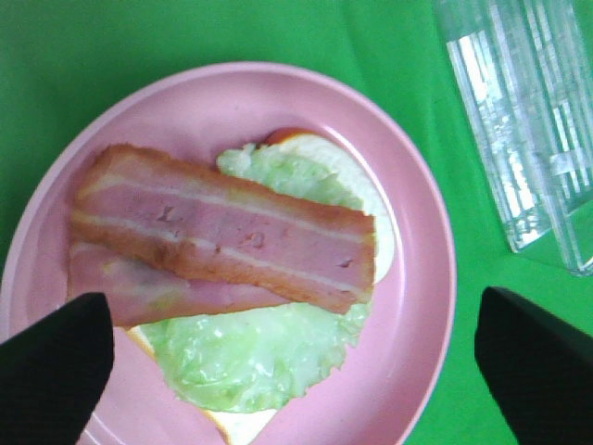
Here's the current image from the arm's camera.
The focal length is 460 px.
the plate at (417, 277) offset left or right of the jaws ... 0.069m to the right
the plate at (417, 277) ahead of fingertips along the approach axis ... 0.119m
